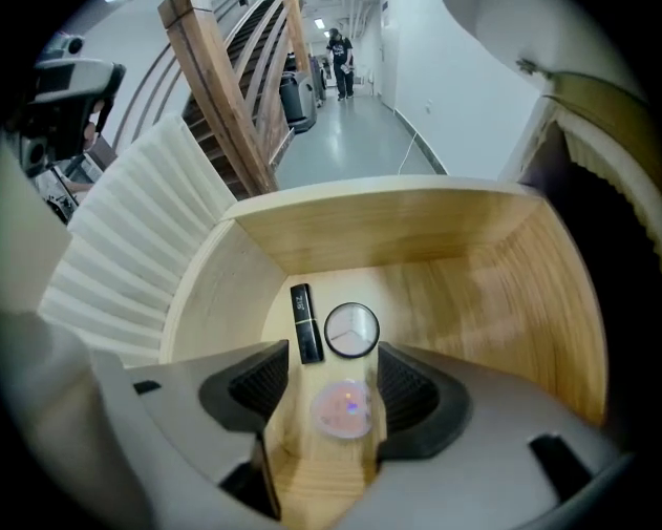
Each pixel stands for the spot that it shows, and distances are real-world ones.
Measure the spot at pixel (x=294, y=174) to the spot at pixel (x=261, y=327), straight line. Roughly 135.5 centimeters
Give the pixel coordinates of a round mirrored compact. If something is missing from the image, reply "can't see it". (x=350, y=329)
